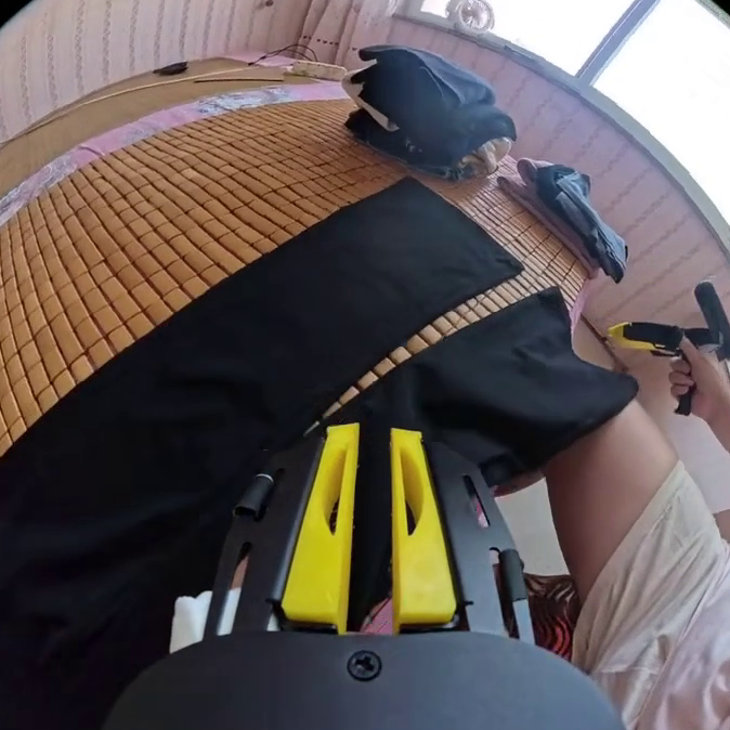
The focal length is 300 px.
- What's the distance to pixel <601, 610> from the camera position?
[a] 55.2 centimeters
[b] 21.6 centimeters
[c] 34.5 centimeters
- [b]
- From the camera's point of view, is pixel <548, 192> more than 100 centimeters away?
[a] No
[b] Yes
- [a]
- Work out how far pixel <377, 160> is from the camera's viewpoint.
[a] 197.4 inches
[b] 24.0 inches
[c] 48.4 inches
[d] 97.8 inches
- [b]
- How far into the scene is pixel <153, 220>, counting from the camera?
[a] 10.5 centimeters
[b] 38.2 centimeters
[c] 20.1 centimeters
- [b]
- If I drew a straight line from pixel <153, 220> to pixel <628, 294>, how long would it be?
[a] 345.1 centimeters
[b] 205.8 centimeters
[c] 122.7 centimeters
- [b]
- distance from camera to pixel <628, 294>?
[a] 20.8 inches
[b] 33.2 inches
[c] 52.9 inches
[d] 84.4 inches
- [c]
